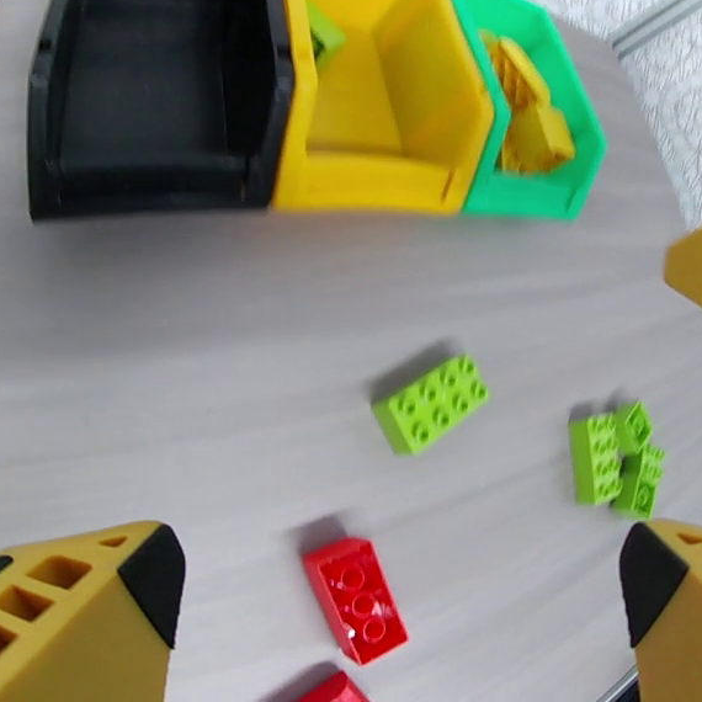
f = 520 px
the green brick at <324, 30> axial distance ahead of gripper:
27.6 cm
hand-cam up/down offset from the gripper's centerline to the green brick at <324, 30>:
Up by 11.2 cm
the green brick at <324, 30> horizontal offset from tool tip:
Left by 3.8 cm
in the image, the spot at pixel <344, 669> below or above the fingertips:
Below
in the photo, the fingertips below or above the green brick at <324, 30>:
Below
